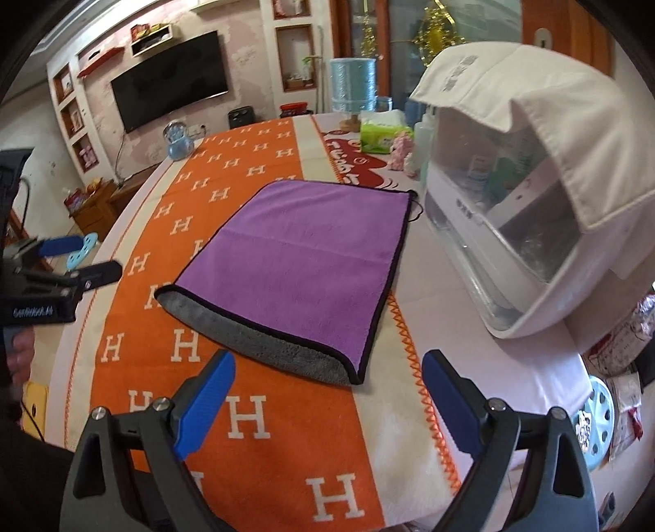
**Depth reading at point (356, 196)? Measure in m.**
The depth is 0.424 metres.

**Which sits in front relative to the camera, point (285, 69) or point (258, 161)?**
Pretty sure it's point (258, 161).

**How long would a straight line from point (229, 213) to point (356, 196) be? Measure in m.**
About 0.237 metres, straight-line.

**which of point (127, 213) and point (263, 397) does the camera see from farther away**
The farther one is point (127, 213).

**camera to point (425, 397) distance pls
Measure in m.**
I'd say 0.214 metres.

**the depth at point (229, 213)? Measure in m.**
Somewhere near 0.432 metres.

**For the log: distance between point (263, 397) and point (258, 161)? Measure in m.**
Just about 0.565 metres.

